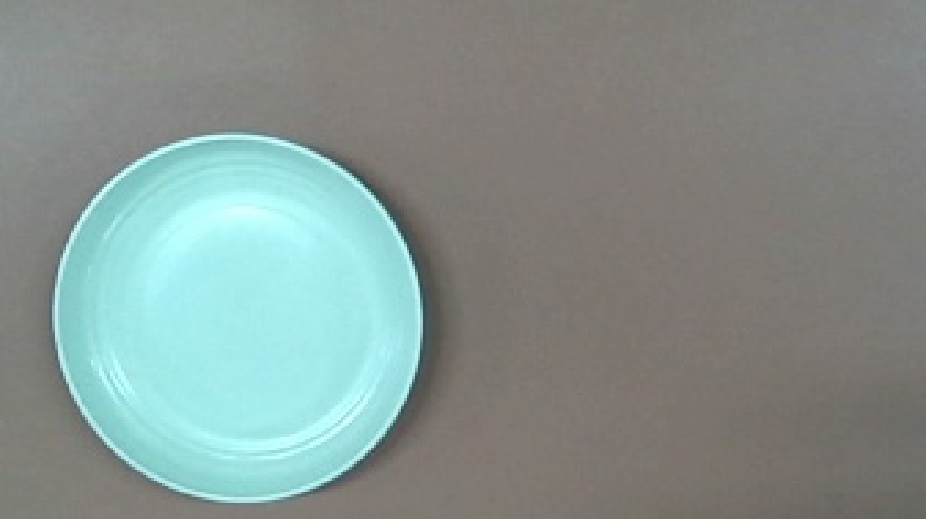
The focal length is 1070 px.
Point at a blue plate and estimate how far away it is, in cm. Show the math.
Position in the image: (237, 308)
Opposite edges: (53, 318), (421, 318)
Apparent size = 421 - 53 = 368 px
Actual size: about 19.8 cm
Depth = focal length * actual size / apparent size = 1070 * 19.8 / 368 = 57.6 cm
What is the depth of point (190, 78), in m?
0.579
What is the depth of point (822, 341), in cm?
58.5
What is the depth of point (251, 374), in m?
0.589
